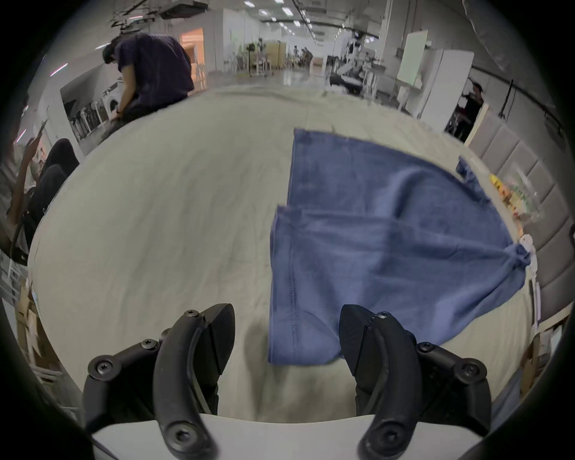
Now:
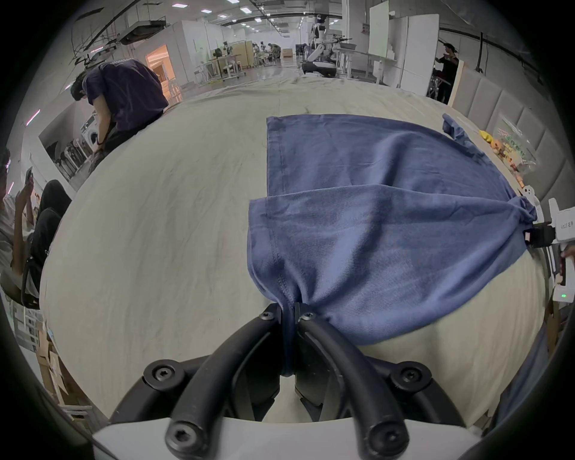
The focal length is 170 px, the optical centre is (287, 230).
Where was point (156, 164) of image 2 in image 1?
[175, 149]
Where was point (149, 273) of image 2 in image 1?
[154, 262]
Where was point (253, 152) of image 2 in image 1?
[278, 160]
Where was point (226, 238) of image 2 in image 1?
[242, 243]
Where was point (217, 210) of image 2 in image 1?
[235, 213]
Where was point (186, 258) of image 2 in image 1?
[197, 255]
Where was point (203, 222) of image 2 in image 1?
[220, 221]
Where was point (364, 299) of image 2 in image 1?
hidden
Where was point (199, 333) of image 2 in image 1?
hidden
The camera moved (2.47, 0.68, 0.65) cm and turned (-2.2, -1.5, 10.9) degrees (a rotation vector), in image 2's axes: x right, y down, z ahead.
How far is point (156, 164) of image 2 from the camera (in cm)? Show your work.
Same point in image 1: (175, 149)
Lens distortion: too large to triangulate
Estimated depth ≈ 29.2 cm
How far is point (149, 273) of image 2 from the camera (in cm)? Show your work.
Same point in image 1: (154, 262)
Lens distortion: too large to triangulate
Estimated depth ≈ 16.0 cm
